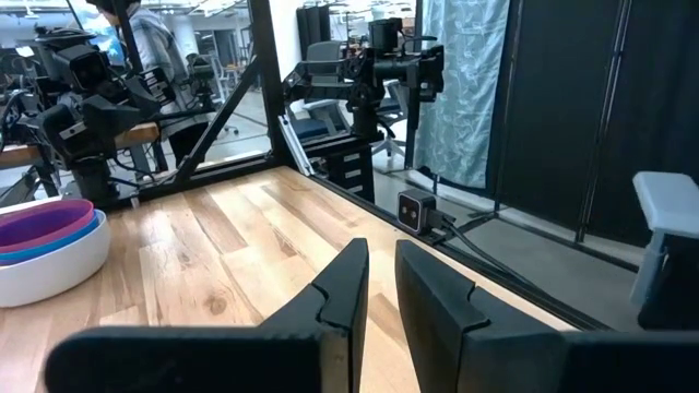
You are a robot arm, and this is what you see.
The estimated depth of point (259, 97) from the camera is 755 millimeters.
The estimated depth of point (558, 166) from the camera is 1965 millimeters.
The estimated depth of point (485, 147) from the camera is 2357 millimeters.
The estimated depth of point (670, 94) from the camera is 1484 millimeters.
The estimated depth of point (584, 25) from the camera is 1678 millimeters.
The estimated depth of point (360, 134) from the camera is 923 millimeters.
